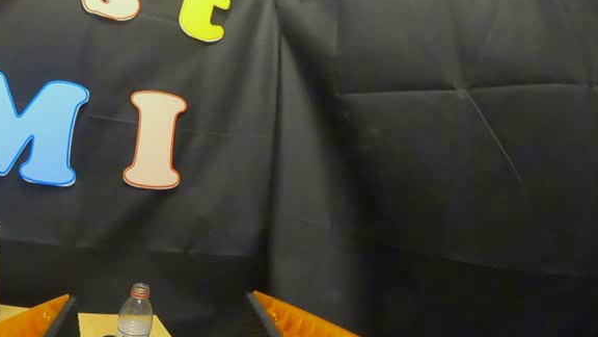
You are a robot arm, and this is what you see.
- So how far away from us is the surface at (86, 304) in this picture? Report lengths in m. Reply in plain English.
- Roughly 0.674 m from the viewpoint.
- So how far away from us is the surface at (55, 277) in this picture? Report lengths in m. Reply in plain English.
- Roughly 0.622 m from the viewpoint.
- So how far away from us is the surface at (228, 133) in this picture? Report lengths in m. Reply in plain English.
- Roughly 0.947 m from the viewpoint.
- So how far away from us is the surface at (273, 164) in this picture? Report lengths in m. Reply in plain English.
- Roughly 0.942 m from the viewpoint.
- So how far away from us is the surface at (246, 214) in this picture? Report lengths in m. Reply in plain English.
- Roughly 0.948 m from the viewpoint.
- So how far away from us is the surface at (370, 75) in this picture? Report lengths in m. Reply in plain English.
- Roughly 0.762 m from the viewpoint.
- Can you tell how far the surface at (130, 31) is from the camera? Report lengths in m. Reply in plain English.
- 0.775 m.
